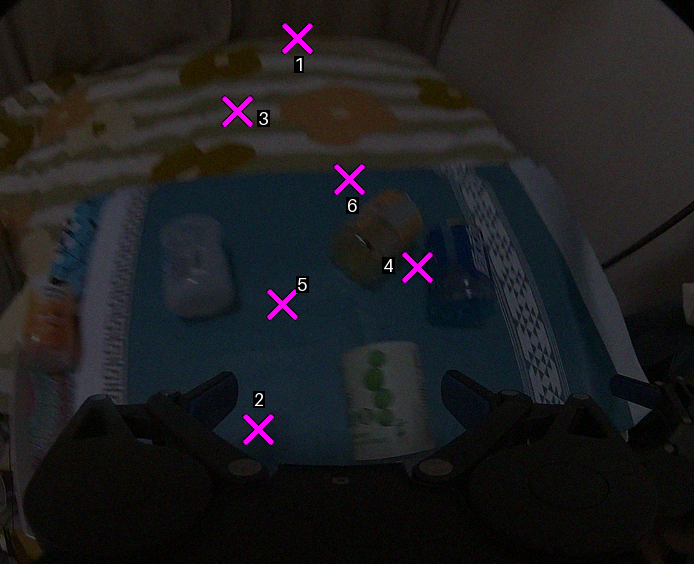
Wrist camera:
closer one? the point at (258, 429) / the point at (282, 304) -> point at (258, 429)
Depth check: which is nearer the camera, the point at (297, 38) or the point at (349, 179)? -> point at (349, 179)
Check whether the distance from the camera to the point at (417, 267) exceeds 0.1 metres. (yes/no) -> yes
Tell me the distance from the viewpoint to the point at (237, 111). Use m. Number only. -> 0.674
